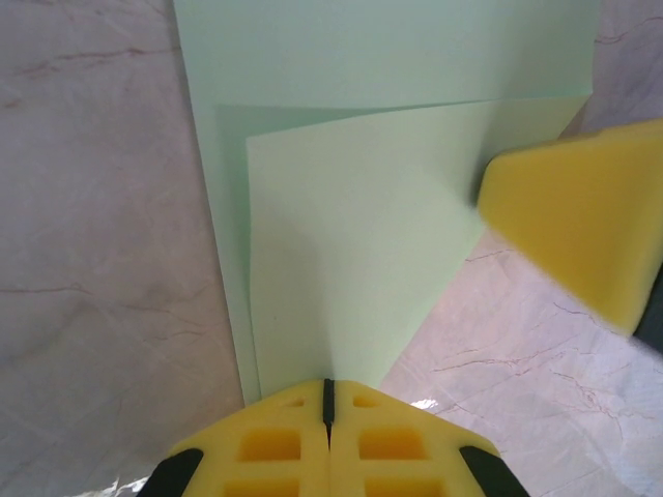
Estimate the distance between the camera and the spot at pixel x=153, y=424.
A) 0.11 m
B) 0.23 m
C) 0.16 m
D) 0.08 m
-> D) 0.08 m
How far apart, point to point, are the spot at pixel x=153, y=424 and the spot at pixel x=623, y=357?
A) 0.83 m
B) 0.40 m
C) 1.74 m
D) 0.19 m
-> D) 0.19 m
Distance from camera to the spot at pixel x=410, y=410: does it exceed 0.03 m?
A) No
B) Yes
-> B) Yes
